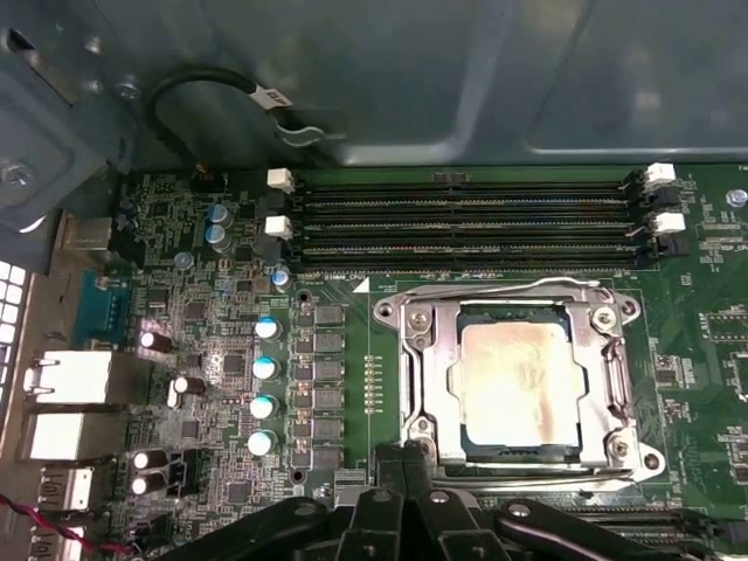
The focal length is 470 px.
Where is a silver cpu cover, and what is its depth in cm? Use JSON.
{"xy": [533, 392], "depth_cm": 16.4}
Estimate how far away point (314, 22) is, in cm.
13.0
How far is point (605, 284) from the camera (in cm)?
18.1
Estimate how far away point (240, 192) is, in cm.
19.6
